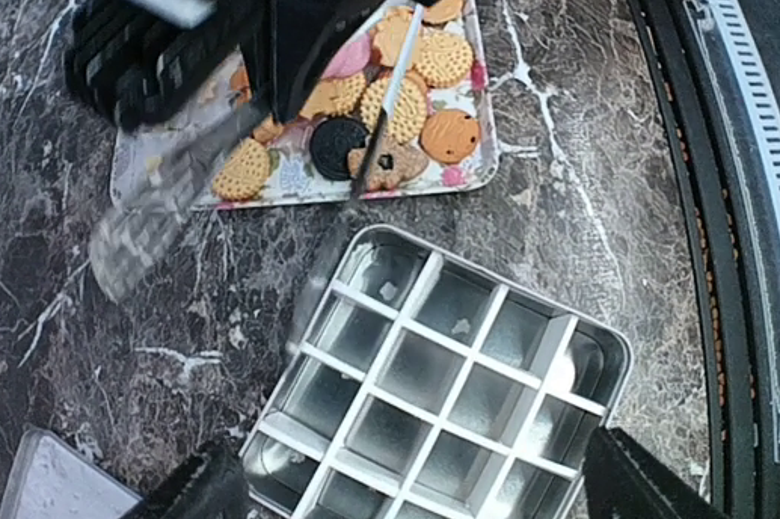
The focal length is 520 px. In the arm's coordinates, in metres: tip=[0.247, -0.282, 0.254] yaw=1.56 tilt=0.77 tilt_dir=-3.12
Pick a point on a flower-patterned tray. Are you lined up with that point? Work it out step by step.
Flower-patterned tray: at (294, 183)
Spot straight below the gripper: (426, 406)
Gap right in the image ≈ -0.092 m
Gap up in the image ≈ 0.152 m
Image right, in the arm's axes = (cos(yaw), sin(yaw)) = (cos(1.56), sin(1.56)) = (0.011, 1.000)
Image up, in the arm's axes = (-sin(yaw), cos(yaw)) = (-1.000, 0.011)
Move = gap right * image right + gap up * image up = -0.092 * (0.011, 1.000) + 0.152 * (-1.000, 0.011) = (-0.153, -0.090) m
Target = tip + move = (0.247, -0.282) + (-0.153, -0.090) = (0.094, -0.372) m
Length of the move = sqrt((-0.153)^2 + (-0.090)^2) = 0.178 m
Lined up (within 0.02 m)? 0.178 >= 0.02, so no
